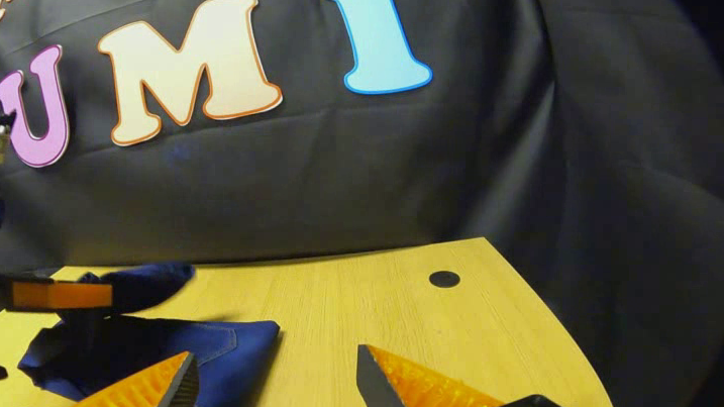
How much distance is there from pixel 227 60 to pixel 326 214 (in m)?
0.40

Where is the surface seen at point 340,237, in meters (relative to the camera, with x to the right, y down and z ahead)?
(-0.042, 0.079, 0.660)

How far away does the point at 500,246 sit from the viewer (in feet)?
2.50

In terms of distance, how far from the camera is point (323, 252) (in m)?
0.67

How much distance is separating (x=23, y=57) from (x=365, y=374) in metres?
1.00

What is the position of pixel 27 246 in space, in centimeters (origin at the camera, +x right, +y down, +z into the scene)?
(-92.1, 13.5, 53.4)

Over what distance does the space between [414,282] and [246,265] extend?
34.9cm

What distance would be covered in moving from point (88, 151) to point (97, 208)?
0.15 m

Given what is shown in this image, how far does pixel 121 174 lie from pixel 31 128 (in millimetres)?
318

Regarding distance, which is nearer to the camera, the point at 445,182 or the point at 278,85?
the point at 278,85

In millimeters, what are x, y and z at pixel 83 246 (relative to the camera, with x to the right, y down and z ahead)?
(-679, 121, 575)

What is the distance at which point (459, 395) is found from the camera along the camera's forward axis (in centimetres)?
10.1

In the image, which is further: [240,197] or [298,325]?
[240,197]

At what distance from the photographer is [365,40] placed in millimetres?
545

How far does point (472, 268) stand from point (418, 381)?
1.656 feet

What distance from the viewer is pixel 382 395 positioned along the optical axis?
113mm

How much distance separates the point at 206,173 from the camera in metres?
0.57

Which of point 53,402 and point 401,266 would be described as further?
point 401,266

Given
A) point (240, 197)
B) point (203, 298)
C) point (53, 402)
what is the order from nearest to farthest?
point (53, 402)
point (203, 298)
point (240, 197)

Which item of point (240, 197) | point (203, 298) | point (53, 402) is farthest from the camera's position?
point (240, 197)

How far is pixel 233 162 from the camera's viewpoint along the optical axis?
22.57 inches

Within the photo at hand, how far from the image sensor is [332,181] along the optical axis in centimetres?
61.4

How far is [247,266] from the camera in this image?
0.64 m
